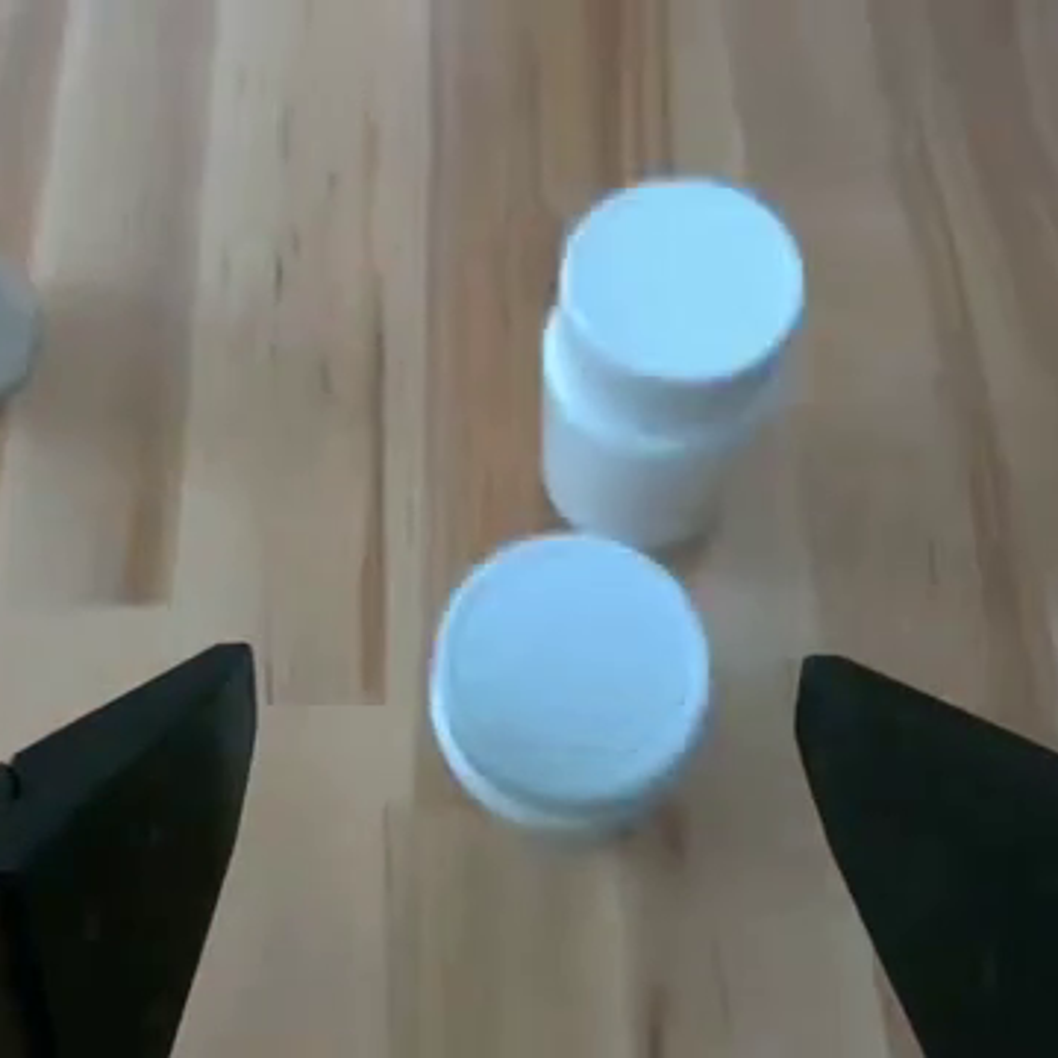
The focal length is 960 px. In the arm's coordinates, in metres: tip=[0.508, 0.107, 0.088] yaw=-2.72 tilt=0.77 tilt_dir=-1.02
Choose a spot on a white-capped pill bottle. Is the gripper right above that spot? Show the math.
White-capped pill bottle: at (571, 683)
Where the gripper would land: (548, 724)
Error right in the picture ≈ 0.002 m
Error up in the picture ≈ 0.005 m
Picture right, in the arm's axes = (cos(yaw), sin(yaw)) = (cos(-2.72), sin(-2.72)) = (-0.912, -0.409)
Picture up, in the arm's axes = (-sin(yaw), cos(yaw)) = (0.409, -0.912)
Move = error right × picture right + error up × picture up = 0.002 × (-0.912, -0.409) + 0.005 × (0.409, -0.912) = (0.000, -0.005) m
New position = tip + move = (0.508, 0.107) + (0.000, -0.005) = (0.508, 0.102) m
Length of the move = √(0.000² + (-0.005)²) = 0.005 m
Lined up (within 0.02 m)? 0.005 < 0.02, so yes
